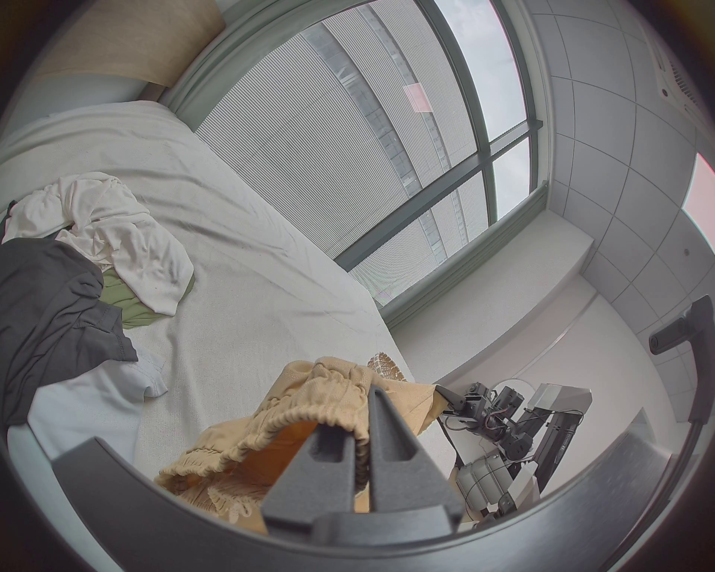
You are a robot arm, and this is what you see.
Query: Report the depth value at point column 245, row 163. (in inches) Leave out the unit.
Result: 34.3
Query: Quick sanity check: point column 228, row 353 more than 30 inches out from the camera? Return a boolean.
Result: false
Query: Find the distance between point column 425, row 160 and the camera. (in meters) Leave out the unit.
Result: 1.276
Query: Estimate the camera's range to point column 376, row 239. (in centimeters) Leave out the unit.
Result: 149.5
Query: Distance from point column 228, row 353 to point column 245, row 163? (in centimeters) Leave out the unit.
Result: 107.0
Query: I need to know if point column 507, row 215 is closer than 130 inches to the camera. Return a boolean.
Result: true
